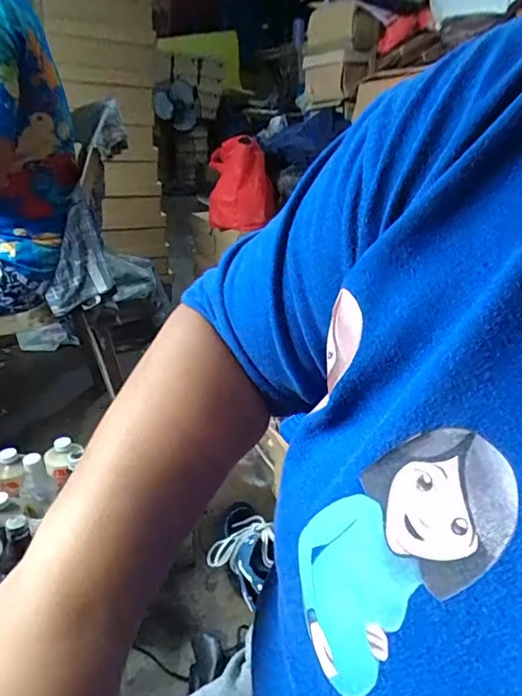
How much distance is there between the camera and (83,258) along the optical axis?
95.4 cm

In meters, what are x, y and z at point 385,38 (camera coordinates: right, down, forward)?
(0.277, -0.689, 1.094)

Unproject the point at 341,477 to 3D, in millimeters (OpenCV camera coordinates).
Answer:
(28, 46, 173)

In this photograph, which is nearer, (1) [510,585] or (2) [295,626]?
(1) [510,585]

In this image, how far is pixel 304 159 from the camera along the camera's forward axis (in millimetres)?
1136

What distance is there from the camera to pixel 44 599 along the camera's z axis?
0.617ft

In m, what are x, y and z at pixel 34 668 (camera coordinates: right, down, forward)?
(-0.081, 0.115, 0.175)

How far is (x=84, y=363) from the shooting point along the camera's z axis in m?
1.550

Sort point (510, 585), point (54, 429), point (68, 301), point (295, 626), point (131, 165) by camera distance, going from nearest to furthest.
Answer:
point (510, 585)
point (295, 626)
point (68, 301)
point (54, 429)
point (131, 165)

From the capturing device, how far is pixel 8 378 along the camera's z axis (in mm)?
1443

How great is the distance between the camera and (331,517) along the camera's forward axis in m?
0.168

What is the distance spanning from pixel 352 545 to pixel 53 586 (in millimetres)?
119

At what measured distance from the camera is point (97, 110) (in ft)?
3.405

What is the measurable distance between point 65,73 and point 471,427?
164.9 centimetres

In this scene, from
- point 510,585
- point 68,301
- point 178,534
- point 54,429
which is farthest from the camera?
point 54,429

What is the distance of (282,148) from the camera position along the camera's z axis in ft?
3.660

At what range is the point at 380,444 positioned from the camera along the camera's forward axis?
0.161m

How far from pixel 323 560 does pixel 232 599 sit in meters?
0.759

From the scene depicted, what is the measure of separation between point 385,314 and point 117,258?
1.595 meters

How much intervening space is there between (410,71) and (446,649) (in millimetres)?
1191

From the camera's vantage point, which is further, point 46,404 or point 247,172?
point 46,404

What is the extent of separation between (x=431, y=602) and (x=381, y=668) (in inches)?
0.96

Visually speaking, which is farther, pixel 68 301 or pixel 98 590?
pixel 68 301
